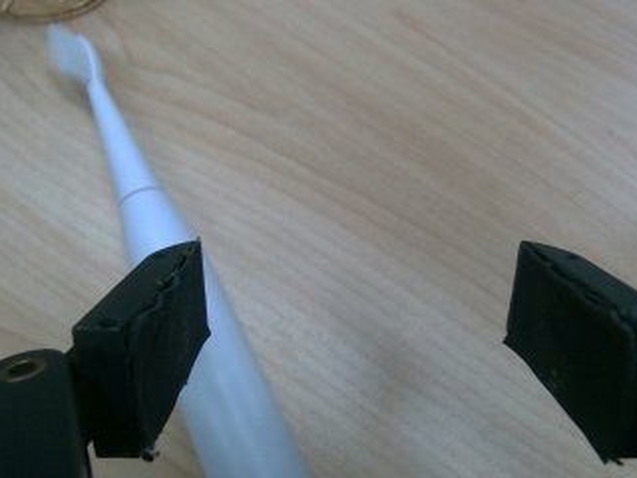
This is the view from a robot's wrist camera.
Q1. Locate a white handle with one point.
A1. (227,383)

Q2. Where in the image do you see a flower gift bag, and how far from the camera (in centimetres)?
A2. Flower gift bag not found

